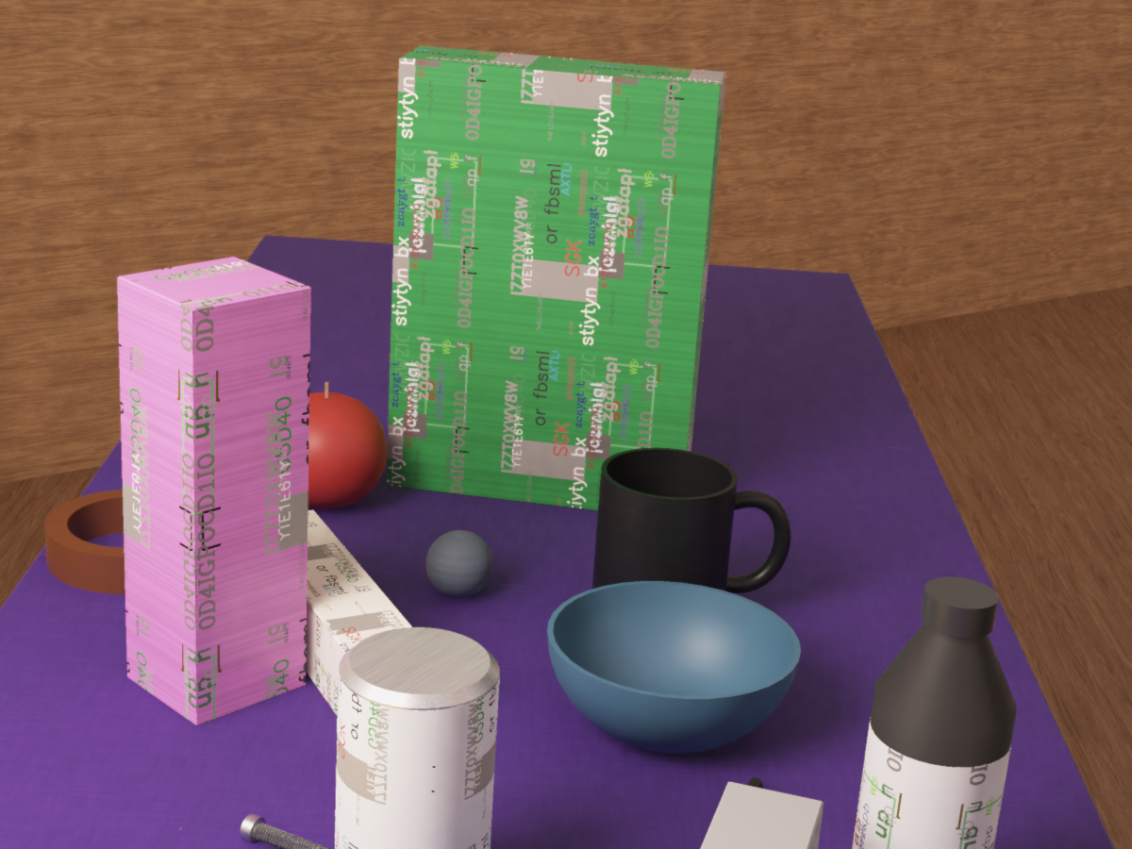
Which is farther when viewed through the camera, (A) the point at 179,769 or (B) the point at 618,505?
(B) the point at 618,505

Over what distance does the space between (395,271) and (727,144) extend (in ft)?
9.83

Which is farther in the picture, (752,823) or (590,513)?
(590,513)

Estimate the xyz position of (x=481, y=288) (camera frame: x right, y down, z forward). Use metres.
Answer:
(-0.055, -0.088, 1.166)

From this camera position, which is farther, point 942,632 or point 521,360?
point 521,360

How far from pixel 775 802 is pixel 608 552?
1.010 ft

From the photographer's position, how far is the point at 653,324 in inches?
45.54

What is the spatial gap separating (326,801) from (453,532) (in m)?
0.24

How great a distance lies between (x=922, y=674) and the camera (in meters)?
0.74

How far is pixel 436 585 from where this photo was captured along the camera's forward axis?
1.06m

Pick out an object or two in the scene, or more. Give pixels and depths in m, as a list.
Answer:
- bowl [673,659]: 0.985 m
- bottle [939,730]: 0.734 m

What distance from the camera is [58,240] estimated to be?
3231mm

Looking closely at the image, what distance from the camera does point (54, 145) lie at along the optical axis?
10.401 ft

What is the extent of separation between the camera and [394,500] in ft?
3.95

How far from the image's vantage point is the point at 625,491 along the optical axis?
3.291 ft

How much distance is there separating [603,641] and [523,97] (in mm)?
354

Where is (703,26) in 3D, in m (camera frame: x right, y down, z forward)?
(0.299, -0.865, 3.930)

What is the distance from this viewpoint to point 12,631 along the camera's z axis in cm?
99.8
